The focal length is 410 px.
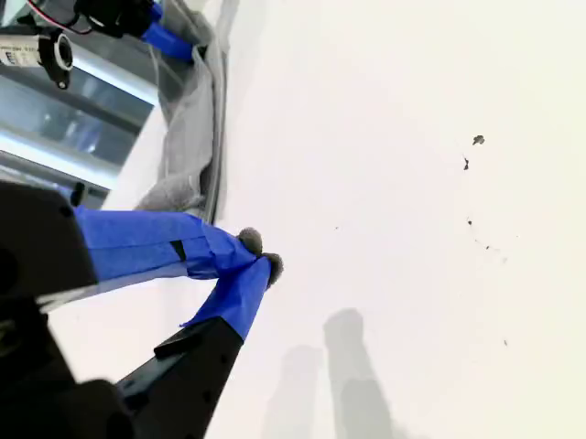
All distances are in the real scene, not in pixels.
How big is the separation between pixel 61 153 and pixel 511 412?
1978 millimetres

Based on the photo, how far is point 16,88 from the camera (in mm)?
1772

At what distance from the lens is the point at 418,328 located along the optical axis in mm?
126

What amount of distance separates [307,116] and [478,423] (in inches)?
6.41

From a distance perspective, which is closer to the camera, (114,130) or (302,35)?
(302,35)

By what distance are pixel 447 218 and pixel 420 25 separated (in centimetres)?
9.0

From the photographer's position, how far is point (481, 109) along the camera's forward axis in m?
0.132

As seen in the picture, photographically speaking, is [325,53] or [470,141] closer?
[470,141]

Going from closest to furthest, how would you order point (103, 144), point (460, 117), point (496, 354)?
1. point (496, 354)
2. point (460, 117)
3. point (103, 144)

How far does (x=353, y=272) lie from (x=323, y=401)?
0.155 ft

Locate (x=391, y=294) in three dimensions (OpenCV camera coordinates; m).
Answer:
(0.032, 0.025, 0.138)

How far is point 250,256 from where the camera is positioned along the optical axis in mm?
124

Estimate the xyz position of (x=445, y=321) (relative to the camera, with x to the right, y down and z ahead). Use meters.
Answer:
(0.043, 0.030, 0.120)

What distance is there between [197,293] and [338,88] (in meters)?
0.149

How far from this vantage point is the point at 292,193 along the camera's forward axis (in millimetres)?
207

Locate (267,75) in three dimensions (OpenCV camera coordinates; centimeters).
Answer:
(-2.0, -10.0, 28.8)

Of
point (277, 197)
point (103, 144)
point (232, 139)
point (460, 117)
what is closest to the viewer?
point (460, 117)

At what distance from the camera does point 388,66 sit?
0.584 ft

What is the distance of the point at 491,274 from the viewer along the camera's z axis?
113 mm

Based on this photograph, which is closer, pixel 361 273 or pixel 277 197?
pixel 361 273

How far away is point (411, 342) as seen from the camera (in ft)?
0.416

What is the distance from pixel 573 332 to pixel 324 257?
0.305 ft

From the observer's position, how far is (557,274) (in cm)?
10.0
